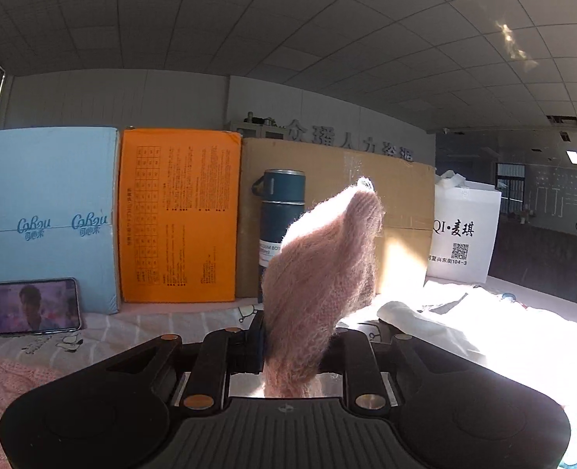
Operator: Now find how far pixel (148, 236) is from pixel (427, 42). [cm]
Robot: 300.5
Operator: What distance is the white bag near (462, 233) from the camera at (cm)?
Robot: 61.6
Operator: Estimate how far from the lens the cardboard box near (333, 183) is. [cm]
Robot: 49.1
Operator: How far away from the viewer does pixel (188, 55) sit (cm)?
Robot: 287.0
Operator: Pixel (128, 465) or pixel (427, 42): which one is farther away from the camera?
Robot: pixel (427, 42)
